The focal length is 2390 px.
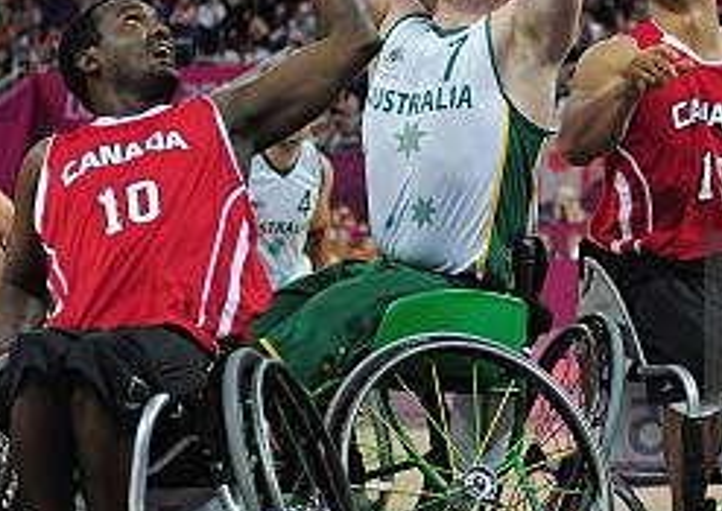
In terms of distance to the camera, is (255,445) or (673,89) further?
(673,89)

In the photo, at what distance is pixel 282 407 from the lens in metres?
5.55

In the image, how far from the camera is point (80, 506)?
251 inches

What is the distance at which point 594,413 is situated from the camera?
6.80 meters

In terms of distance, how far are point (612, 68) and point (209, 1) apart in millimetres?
24903

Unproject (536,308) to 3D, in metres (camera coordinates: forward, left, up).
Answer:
(6.73, -0.49, -0.15)

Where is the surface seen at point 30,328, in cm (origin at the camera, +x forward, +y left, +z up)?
(599, 81, -18)

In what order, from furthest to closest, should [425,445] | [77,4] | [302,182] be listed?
[77,4], [302,182], [425,445]

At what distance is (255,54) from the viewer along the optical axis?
95.0ft

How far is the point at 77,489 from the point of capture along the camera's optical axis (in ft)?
18.1

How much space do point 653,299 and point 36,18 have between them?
2641 centimetres

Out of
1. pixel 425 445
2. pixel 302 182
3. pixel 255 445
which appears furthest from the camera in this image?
pixel 302 182

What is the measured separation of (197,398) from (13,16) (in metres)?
28.2

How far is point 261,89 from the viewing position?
5830 mm

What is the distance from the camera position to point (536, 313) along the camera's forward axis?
6720 millimetres

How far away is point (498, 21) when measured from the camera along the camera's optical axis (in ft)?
22.3

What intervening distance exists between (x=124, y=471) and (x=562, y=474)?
148 cm

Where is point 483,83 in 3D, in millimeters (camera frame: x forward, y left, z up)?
(6796, -349, 491)

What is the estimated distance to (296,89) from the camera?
18.9 ft

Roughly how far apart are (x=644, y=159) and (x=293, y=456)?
1.87m

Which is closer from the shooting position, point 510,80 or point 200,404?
point 200,404

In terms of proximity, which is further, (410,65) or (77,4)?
(77,4)

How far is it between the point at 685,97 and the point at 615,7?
65.9ft
